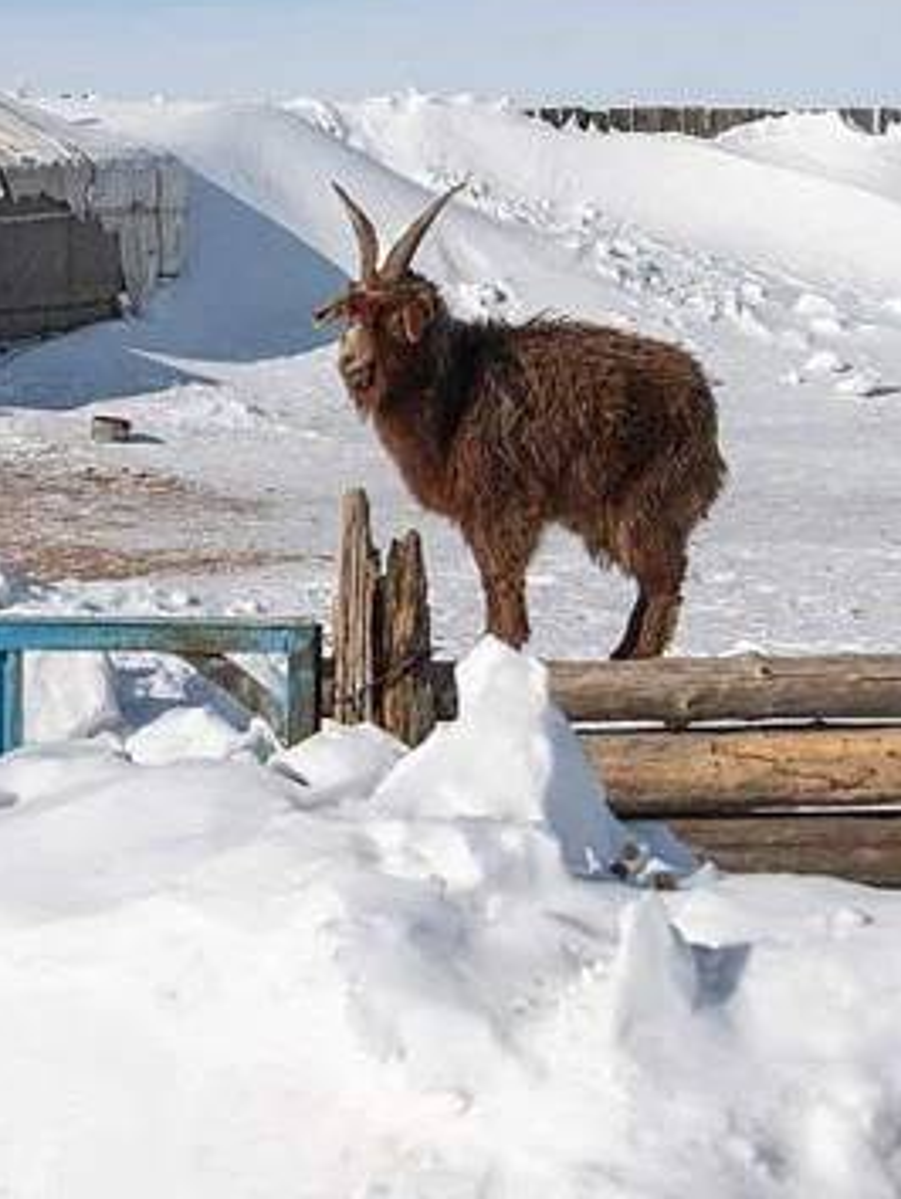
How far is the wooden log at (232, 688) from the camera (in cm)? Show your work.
Opposite edges: (185, 654), (280, 727)
Physical size: about 23.0 cm
Size in pixels = sqrt((280 - 185)^2 + (727 - 654)^2) = 120 px
Focal length: about 2950 px
Depth = focal length * physical size / size in pixels = 2950 * 23.0 / 120 = 565.4 cm
